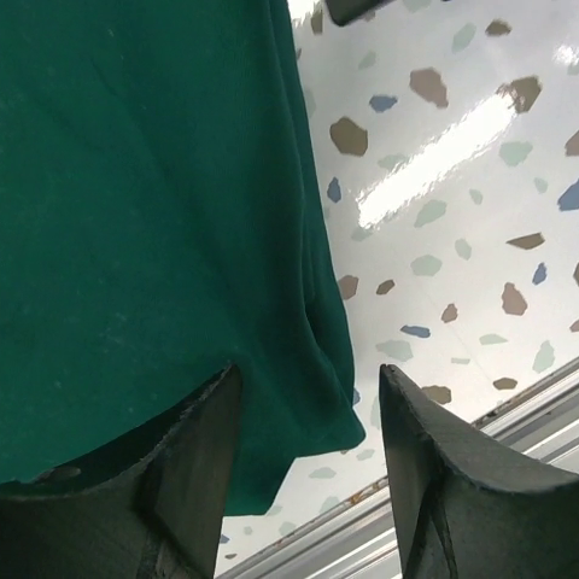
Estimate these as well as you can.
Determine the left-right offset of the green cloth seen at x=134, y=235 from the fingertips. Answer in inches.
2.5 inches left
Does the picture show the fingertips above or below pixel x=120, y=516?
above
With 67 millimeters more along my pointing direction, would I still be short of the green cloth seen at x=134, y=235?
no
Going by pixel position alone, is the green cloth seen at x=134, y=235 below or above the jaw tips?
above
